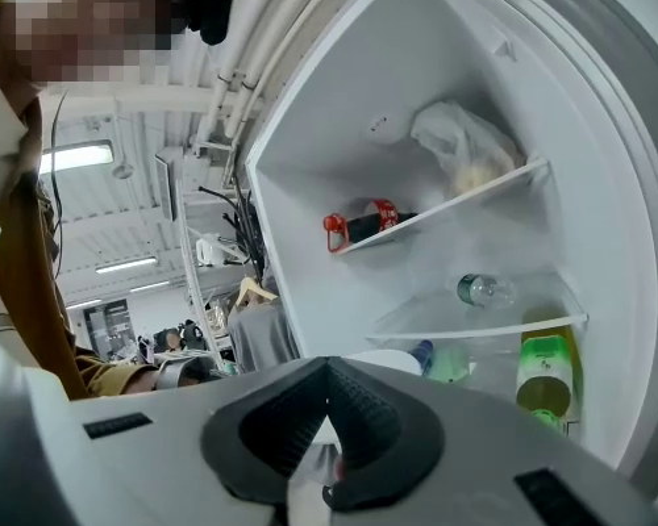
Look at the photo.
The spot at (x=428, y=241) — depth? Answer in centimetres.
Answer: 56.0 centimetres
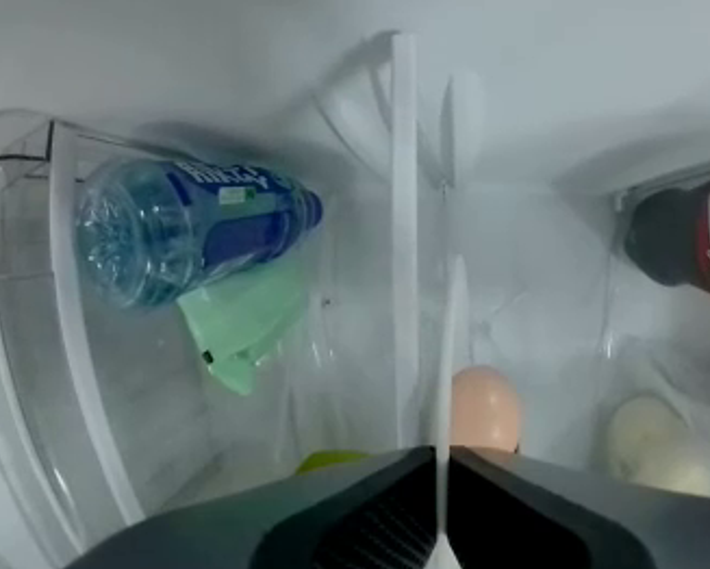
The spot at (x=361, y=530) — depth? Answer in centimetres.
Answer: 6.9 centimetres
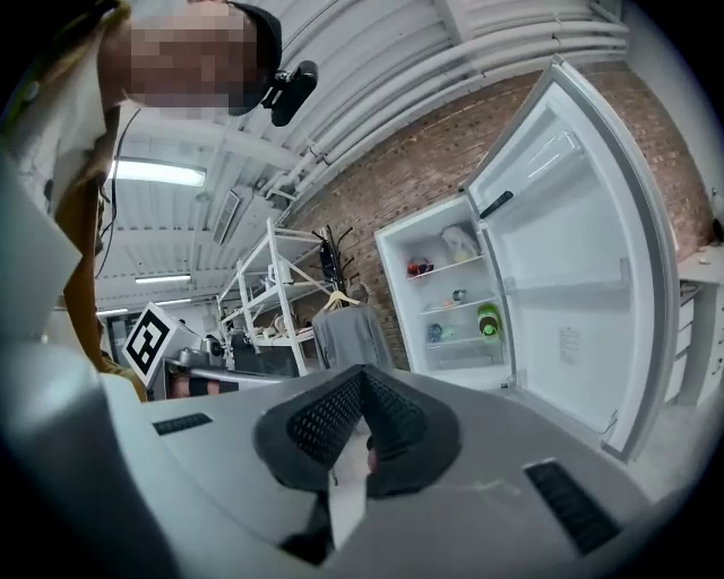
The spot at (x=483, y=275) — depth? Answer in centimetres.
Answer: 90.8 centimetres
